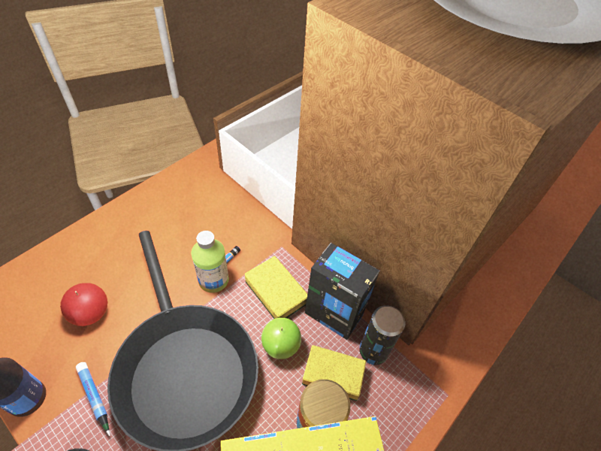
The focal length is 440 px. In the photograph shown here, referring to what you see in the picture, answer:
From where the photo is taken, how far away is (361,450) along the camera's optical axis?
55.8 centimetres

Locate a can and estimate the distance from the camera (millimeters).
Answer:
[323, 404], 637 millimeters

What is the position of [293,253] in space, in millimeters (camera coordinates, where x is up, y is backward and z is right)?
(-59, -927, -15)

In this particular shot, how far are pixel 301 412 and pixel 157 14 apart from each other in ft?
4.596

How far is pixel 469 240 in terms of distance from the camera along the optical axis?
56.0cm

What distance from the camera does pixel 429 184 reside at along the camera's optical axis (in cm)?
55.7

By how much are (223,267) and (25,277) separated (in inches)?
15.58

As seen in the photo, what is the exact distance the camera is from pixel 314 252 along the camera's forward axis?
888mm

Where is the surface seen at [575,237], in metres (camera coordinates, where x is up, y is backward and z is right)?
(-0.026, -0.998, 0.622)

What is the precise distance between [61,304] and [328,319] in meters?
0.468

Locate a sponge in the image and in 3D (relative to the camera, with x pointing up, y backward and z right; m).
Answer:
(335, 370), at (-0.246, -0.750, 0.059)

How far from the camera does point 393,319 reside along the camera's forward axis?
27.52 inches

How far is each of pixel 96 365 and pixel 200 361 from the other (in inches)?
6.98

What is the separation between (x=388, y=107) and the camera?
0.538 m

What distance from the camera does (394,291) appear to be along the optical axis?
750 mm

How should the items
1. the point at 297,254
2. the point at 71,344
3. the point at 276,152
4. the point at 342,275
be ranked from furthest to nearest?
the point at 276,152
the point at 297,254
the point at 71,344
the point at 342,275

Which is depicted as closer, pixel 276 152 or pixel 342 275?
pixel 342 275

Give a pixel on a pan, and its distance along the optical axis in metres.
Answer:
(181,372), 0.759 metres

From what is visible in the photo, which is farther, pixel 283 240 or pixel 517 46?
pixel 283 240

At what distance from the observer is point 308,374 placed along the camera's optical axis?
74.3cm
